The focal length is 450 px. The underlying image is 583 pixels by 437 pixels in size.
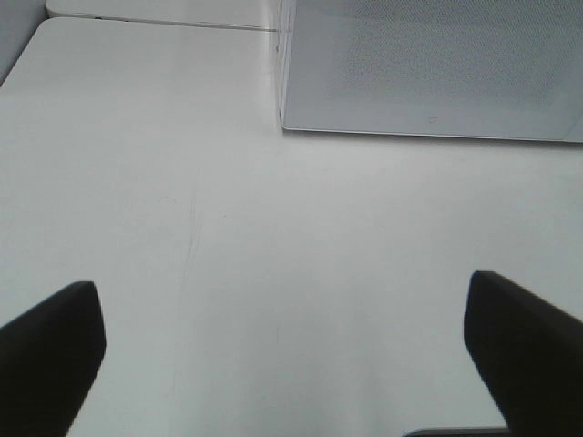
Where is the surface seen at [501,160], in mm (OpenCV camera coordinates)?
(257, -46, 550)

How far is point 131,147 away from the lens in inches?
20.34

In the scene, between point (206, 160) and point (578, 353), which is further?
point (206, 160)

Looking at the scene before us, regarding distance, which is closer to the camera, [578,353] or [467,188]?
[578,353]

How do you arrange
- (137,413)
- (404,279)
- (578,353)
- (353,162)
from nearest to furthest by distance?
(578,353) < (137,413) < (404,279) < (353,162)

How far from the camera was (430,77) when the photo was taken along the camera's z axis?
0.49 m

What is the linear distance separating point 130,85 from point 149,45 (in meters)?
0.10

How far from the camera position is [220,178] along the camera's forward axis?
49.7 centimetres

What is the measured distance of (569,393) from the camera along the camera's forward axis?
0.08 meters

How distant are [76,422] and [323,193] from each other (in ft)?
1.00

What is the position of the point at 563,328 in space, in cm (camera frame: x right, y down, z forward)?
(5.3, 2.5, 8.9)

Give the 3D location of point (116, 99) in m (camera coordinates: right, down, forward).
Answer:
(-0.219, -0.125, 0.570)

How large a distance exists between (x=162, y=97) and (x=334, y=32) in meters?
0.25

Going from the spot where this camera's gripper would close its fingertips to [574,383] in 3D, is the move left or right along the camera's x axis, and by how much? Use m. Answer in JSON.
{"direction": "right", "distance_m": 0.051}

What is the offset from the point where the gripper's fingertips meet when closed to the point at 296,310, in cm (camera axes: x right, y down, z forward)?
(0.6, 6.8, 28.1)

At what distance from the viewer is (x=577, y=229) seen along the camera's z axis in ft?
1.61

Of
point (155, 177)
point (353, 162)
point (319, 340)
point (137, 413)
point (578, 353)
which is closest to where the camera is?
point (578, 353)

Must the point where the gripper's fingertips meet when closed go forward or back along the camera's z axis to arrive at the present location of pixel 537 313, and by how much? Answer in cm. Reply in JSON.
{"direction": "back", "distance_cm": 2.6}

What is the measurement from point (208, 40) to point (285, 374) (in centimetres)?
50.3

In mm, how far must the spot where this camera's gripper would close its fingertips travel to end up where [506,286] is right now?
54

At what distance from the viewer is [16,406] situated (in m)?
0.08

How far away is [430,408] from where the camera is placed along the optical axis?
1.173 feet

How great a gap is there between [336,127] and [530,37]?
0.716ft

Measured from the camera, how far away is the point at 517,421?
0.10 m

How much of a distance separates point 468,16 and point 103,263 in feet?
1.38

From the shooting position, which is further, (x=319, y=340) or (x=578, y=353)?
(x=319, y=340)

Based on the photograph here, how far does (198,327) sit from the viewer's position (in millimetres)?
385
